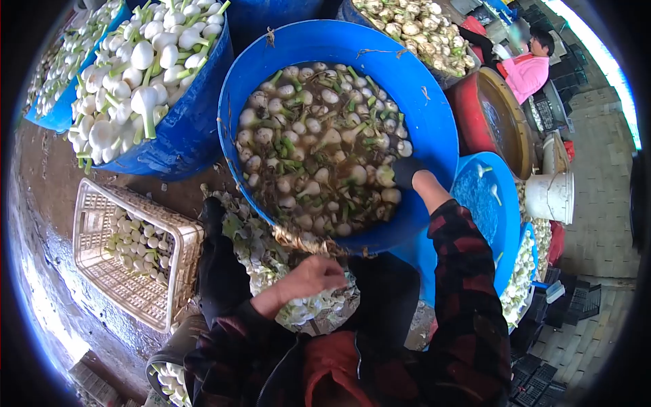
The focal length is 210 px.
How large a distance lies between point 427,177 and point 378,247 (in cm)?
19.2

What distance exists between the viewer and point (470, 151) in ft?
2.33

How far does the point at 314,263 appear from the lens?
337 millimetres

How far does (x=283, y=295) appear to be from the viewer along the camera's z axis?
0.31 m

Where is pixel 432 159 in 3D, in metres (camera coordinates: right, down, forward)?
(0.326, -0.130, 0.578)

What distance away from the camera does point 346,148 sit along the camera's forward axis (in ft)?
1.95

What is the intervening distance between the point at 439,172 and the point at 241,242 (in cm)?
69.2

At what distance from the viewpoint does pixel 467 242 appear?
0.30m

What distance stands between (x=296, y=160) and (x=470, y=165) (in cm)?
58.0

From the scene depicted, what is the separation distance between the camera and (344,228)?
57.6 centimetres

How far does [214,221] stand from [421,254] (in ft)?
2.21

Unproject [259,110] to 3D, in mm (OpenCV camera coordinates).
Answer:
(-188, -252, 520)

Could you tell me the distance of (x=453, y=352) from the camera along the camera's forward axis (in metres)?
0.17

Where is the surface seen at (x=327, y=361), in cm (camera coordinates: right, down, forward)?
(0.0, 19.8, 20.3)

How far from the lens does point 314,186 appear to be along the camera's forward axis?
55.6cm

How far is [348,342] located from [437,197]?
12.96 inches

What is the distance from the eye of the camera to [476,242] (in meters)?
0.29

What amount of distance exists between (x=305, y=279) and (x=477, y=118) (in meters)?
0.81
